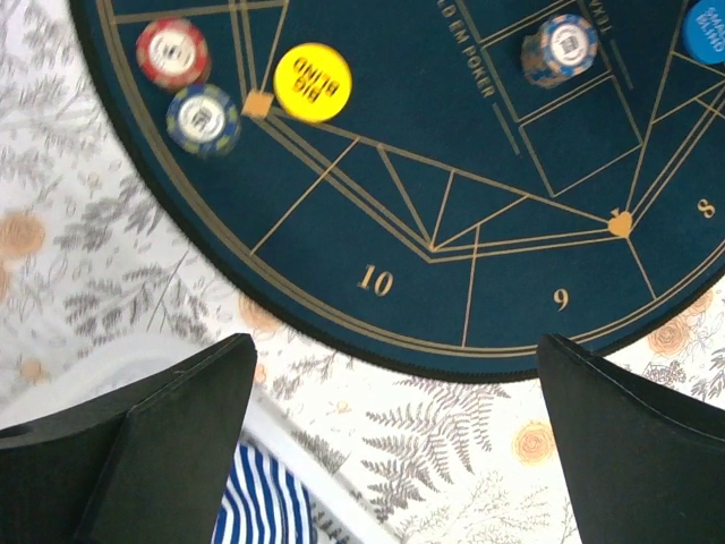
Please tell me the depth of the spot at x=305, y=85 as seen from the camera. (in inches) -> 13.1 in
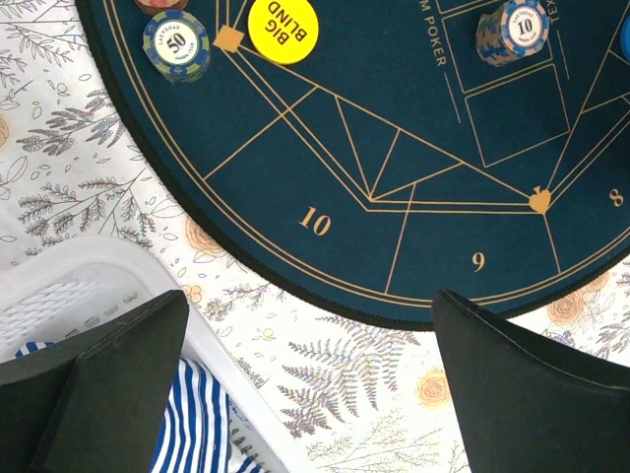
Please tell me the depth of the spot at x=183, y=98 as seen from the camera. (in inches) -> 11.8 in
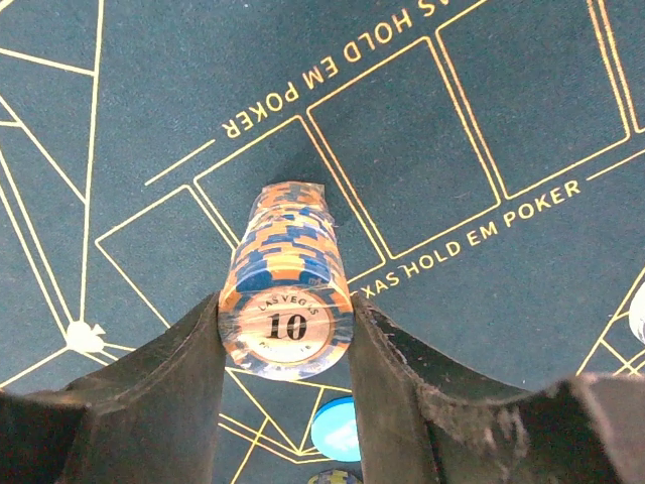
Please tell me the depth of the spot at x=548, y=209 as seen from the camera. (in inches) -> 8.9 in
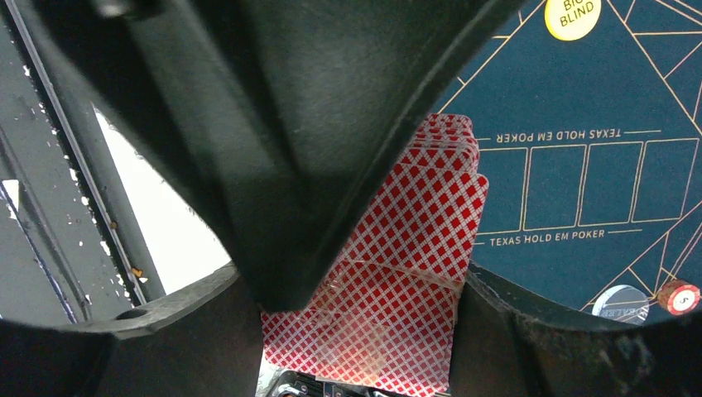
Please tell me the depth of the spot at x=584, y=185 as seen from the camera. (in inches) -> 14.6 in
